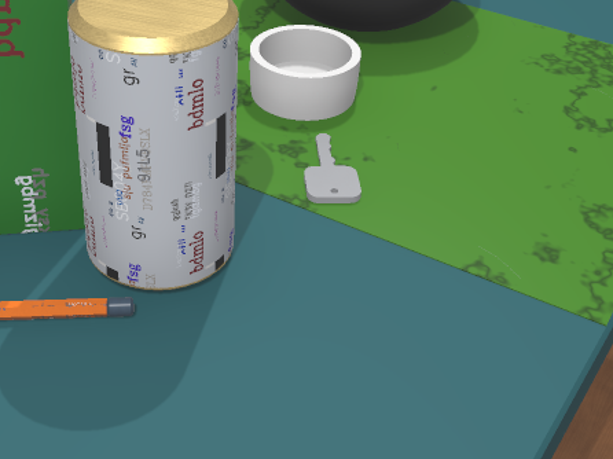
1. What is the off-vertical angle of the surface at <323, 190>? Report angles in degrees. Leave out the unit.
89
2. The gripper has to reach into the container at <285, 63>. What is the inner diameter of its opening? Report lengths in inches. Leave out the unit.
2
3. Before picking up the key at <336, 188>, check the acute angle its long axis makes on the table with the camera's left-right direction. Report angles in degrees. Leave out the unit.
85
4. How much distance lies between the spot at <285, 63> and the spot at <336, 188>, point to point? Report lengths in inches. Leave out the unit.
5
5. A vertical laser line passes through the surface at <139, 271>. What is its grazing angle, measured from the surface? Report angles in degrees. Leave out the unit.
0
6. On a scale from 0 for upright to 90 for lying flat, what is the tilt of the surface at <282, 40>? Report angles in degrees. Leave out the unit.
1
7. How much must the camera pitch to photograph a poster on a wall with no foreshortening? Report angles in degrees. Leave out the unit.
38
